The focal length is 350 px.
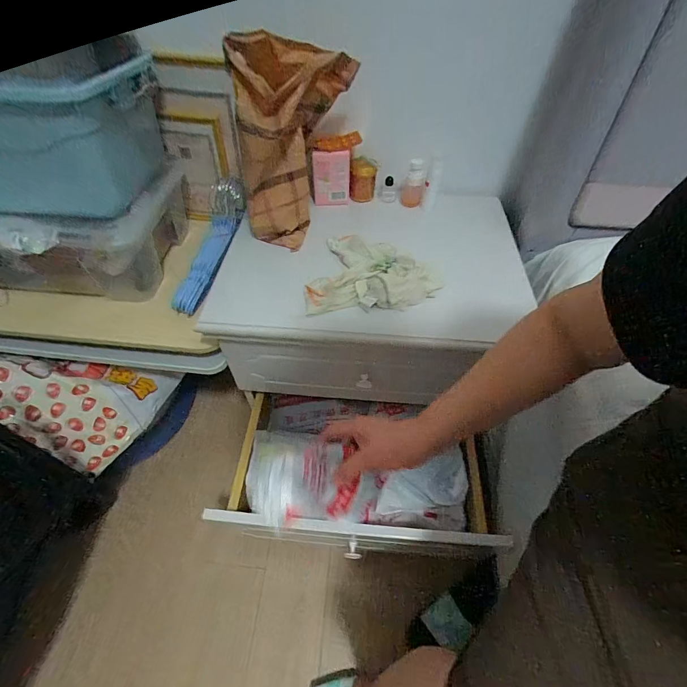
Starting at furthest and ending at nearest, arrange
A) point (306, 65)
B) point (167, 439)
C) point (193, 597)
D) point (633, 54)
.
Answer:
1. point (167, 439)
2. point (193, 597)
3. point (633, 54)
4. point (306, 65)

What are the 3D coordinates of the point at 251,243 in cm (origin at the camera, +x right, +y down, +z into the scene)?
(-15.8, -17.2, 60.5)

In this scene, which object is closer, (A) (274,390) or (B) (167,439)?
(A) (274,390)

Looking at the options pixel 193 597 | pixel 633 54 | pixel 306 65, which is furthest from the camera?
pixel 193 597

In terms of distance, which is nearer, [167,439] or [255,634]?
[255,634]

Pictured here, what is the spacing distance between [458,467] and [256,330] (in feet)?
1.269

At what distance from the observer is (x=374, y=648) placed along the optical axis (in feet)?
2.132

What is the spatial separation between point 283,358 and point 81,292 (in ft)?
1.204

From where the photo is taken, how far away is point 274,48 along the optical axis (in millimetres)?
460

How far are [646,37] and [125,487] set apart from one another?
128.1cm

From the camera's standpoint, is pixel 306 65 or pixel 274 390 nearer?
pixel 306 65

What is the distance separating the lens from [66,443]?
608 mm

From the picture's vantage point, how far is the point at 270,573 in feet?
2.262

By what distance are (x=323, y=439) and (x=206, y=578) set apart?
550 millimetres

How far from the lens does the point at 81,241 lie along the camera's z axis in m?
0.512

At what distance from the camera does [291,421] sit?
0.696 m

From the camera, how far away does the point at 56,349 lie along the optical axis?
60.4 centimetres

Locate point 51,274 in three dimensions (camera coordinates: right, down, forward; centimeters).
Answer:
(-47.4, -11.3, 57.3)

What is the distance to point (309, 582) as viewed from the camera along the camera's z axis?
685 mm

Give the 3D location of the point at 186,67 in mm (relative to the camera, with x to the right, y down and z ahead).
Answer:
(-248, -435, 557)

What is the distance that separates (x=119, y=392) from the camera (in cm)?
65.8

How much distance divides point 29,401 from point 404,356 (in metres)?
0.609

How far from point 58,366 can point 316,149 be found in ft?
2.004
